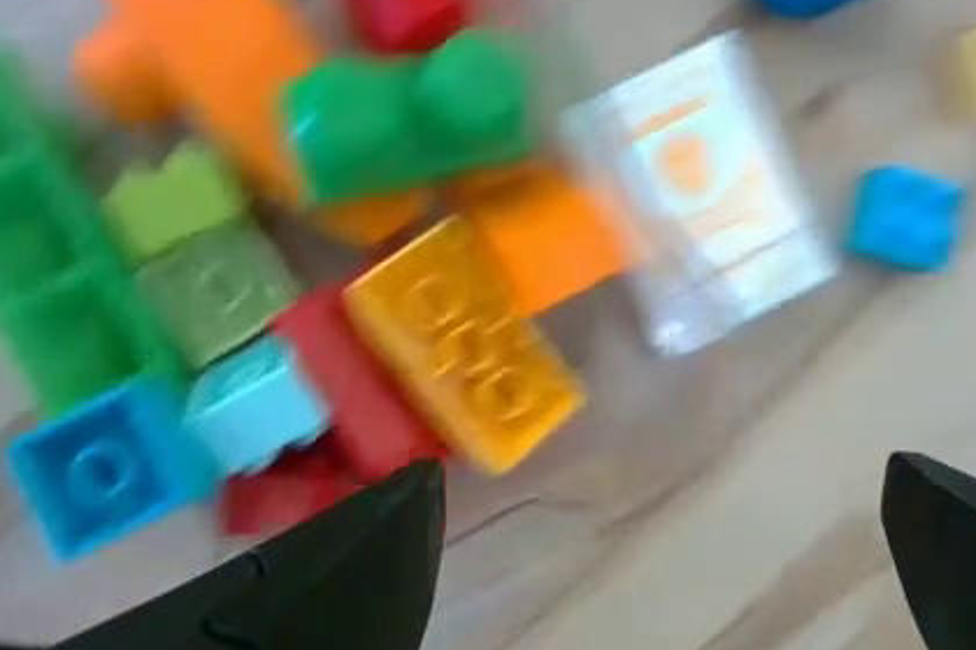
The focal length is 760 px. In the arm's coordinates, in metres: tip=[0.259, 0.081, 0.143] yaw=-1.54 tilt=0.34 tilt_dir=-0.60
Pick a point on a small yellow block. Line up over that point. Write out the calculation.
Small yellow block: pixel (484, 372)
Spot straight below the gripper: (561, 392)
Gap right in the image ≈ -0.022 m
Gap up in the image ≈ 0.006 m
Image right, in the arm's axes = (cos(yaw), sin(yaw)) = (cos(-1.54), sin(-1.54)) = (0.031, -1.000)
Image up, in the arm's axes = (-sin(yaw), cos(yaw)) = (1.000, 0.031)
Move = gap right × image right + gap up × image up = -0.022 × (0.031, -1.000) + 0.006 × (1.000, 0.031) = (0.005, 0.022) m
Goal = tip + move = (0.259, 0.081) + (0.005, 0.022) = (0.264, 0.103) m
Length of the move = √(0.005² + 0.022²) = 0.023 m
Already lined up (within 0.02 m)? 0.023 ≥ 0.02, so no
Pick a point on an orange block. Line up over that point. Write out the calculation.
Orange block: pixel (540, 221)
Spot straight below the gripper: (561, 392)
Gap right in the image ≈ -0.006 m
Gap up in the image ≈ 0.047 m
Image right, in the arm's axes = (cos(yaw), sin(yaw)) = (cos(-1.54), sin(-1.54)) = (0.031, -1.000)
Image up, in the arm's axes = (-sin(yaw), cos(yaw)) = (1.000, 0.031)
Move = gap right × image right + gap up × image up = -0.006 × (0.031, -1.000) + 0.047 × (1.000, 0.031) = (0.047, 0.007) m
Goal = tip + move = (0.259, 0.081) + (0.047, 0.007) = (0.306, 0.088) m
Length of the move = √(0.047² + 0.007²) = 0.048 m
Already lined up (within 0.02 m)? 0.048 ≥ 0.02, so no
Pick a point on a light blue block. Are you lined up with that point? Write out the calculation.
Light blue block: pixel (256, 412)
Spot straight below the gripper: (561, 392)
Gap right in the image ≈ -0.082 m
Gap up in the image ≈ -0.003 m
Image right, in the arm's axes = (cos(yaw), sin(yaw)) = (cos(-1.54), sin(-1.54)) = (0.031, -1.000)
Image up, in the arm's axes = (-sin(yaw), cos(yaw)) = (1.000, 0.031)
Move = gap right × image right + gap up × image up = -0.082 × (0.031, -1.000) + (-0.003) × (1.000, 0.031) = (-0.006, 0.082) m
Goal = tip + move = (0.259, 0.081) + (-0.006, 0.082) = (0.253, 0.163) m
Length of the move = √((-0.006)² + 0.082²) = 0.082 m
Lined up (within 0.02 m)? 0.082 ≥ 0.02, so no
